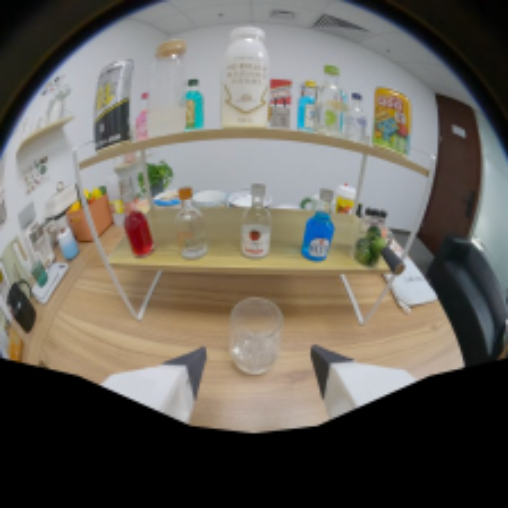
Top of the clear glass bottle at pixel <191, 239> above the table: 10 inches
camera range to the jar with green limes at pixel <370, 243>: 10 inches
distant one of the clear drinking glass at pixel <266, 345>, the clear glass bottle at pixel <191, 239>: The clear glass bottle
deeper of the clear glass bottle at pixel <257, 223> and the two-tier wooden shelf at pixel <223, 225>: The two-tier wooden shelf
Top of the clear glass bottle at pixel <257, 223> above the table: 10 inches
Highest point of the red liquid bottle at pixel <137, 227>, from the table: 9 inches
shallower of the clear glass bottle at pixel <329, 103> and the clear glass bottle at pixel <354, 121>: The clear glass bottle at pixel <329, 103>
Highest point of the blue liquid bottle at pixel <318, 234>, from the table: 10 inches
